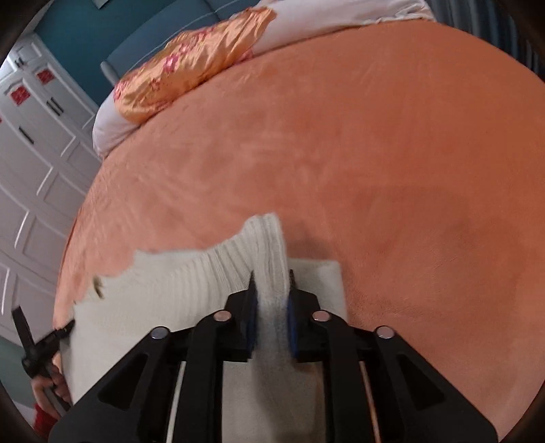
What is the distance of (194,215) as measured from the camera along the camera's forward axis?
22.1 cm

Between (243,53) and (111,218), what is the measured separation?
623mm

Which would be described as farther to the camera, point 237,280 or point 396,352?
point 237,280

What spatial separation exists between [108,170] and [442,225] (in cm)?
93.5

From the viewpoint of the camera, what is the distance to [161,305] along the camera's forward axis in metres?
0.167

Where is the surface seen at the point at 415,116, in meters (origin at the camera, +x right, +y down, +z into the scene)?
(0.150, -0.114, 0.166)

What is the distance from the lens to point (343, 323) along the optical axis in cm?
7.2

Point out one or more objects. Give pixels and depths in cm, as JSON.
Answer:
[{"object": "sweater", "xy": [163, 292], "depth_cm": 17.2}]

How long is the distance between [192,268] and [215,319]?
0.357 ft

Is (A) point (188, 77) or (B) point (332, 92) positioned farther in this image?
(A) point (188, 77)

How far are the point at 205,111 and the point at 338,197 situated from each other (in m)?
0.375

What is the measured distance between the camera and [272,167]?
20.6 cm

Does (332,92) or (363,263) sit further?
(332,92)

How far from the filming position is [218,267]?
16.3cm

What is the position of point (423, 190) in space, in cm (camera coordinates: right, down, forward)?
(11.4, -2.6, 13.0)

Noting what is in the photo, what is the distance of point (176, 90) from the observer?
628mm

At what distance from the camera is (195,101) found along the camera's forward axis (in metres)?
0.492

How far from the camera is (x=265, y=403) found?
0.090 m
